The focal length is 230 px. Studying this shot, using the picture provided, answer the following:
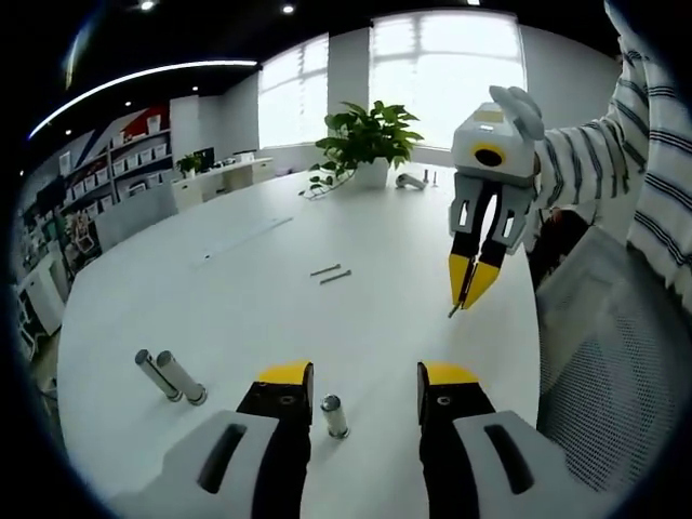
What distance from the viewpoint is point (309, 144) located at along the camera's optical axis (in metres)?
2.918

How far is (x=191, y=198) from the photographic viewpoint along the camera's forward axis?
84.17 inches

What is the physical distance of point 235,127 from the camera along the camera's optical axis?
11.857ft

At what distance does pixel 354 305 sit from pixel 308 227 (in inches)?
11.45

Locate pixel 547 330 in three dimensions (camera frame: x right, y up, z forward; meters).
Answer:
(0.265, -0.093, 0.238)

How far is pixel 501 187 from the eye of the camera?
0.178 m

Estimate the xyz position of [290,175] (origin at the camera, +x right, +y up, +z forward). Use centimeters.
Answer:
(-41.1, 51.6, 121.8)

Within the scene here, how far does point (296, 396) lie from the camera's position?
0.074 metres

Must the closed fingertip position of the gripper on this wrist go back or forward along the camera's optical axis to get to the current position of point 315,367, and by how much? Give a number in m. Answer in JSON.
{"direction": "forward", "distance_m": 0.098}

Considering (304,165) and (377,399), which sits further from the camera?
(304,165)

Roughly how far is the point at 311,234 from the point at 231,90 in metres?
5.339

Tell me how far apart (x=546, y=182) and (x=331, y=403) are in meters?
0.286

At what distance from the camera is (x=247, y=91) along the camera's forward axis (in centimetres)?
311.6

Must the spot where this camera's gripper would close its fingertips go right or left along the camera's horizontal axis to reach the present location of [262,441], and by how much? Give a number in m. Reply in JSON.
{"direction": "left", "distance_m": 0.032}

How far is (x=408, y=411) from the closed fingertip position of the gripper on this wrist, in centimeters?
9.8

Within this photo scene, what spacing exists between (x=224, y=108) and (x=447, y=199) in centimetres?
542.0

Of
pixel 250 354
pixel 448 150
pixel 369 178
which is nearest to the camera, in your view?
pixel 250 354

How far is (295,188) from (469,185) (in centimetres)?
83.9

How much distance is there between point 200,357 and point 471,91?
2715 mm

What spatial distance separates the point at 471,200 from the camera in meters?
0.193

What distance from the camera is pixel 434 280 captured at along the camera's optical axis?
1.129ft

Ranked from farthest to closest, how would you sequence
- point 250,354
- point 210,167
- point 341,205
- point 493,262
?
point 210,167 → point 341,205 → point 250,354 → point 493,262

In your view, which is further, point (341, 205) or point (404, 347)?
point (341, 205)

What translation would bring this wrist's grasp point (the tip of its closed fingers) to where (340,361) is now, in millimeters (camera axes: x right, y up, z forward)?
(-25, -41, 105)

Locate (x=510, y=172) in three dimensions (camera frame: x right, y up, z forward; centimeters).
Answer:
(12.3, 7.6, 14.9)

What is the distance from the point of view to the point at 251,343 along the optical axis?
0.765 ft

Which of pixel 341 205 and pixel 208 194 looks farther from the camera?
pixel 208 194
